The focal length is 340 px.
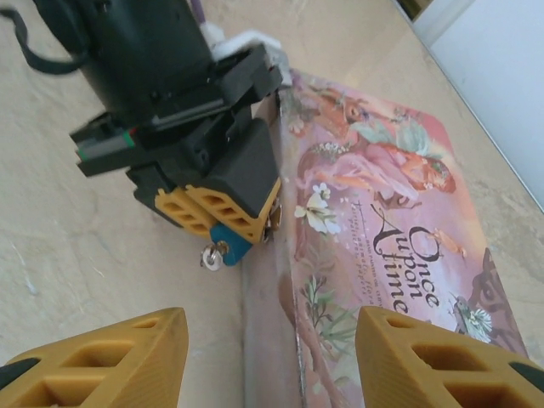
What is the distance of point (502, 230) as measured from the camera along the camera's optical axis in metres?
0.426

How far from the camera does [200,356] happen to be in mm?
225

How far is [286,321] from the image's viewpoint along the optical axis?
0.184m

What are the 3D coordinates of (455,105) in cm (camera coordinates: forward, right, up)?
(52.4, 29.2, 15.2)

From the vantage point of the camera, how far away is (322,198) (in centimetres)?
21.9

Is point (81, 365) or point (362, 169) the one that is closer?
point (81, 365)

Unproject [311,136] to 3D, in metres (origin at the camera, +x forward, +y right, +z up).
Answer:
(0.240, 0.030, 0.047)

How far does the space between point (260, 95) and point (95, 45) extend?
0.067 m

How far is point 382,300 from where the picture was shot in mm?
202

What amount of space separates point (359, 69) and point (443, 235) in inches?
11.73

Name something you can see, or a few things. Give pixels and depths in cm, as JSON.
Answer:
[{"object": "small silvery key", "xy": [210, 257], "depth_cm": 18.1}]

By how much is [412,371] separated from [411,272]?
0.174m

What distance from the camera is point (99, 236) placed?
233mm

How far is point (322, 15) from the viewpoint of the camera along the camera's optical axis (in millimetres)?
486

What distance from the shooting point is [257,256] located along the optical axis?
0.240 metres

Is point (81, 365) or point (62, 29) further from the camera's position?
point (62, 29)

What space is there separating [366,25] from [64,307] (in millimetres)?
548

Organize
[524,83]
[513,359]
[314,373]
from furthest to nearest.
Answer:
[524,83]
[314,373]
[513,359]
